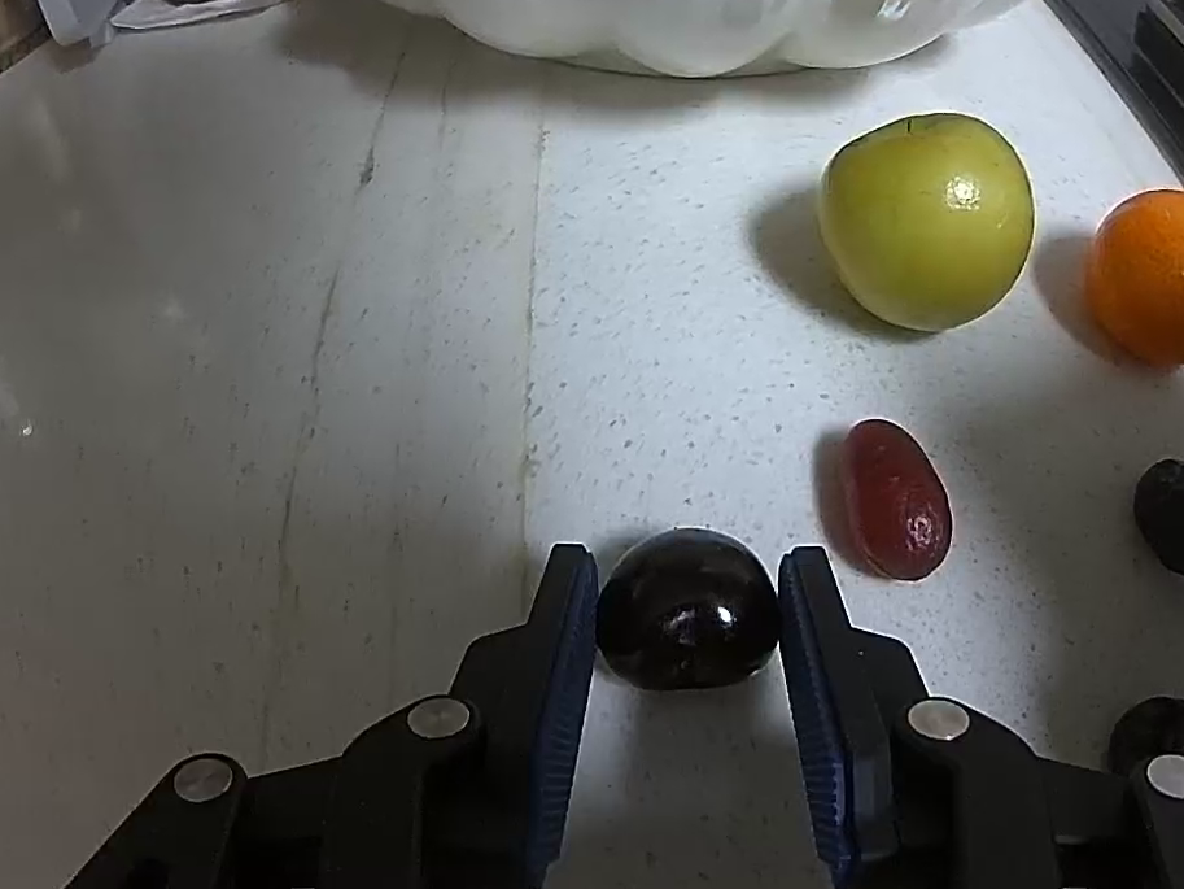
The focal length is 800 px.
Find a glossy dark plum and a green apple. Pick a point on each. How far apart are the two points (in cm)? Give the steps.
Glossy dark plum: pixel (691, 613), depth ≈ 11.7 cm
Green apple: pixel (922, 203), depth ≈ 14.8 cm
Offset in the image plane ≈ 8.2 cm
Depth offset = 14.8 − 11.7 = 3.1 cm
Total distance = √(offset in the image plane² + depth offset²) = √(8.2² + 3.1²) = 8.8 cm
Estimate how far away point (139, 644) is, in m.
0.123
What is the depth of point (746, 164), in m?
0.210
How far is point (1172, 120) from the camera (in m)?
0.240
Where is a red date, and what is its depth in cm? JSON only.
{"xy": [900, 519], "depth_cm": 13.6}
